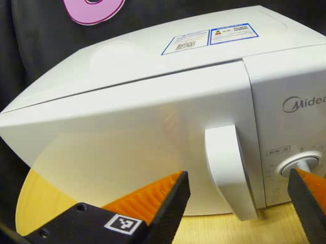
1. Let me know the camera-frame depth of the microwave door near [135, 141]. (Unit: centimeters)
~15.2 cm
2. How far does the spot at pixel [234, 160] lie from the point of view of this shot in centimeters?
~11.3 cm
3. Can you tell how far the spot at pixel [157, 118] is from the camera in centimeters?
~13.2 cm
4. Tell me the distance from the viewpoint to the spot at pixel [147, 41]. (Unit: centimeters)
~23.2 cm
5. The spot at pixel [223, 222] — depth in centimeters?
~24.5 cm
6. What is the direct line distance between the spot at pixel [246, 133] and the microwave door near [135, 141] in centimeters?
~8.1 cm
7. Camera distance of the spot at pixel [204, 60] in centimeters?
~12.9 cm
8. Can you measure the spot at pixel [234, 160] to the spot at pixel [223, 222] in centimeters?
~19.1 cm
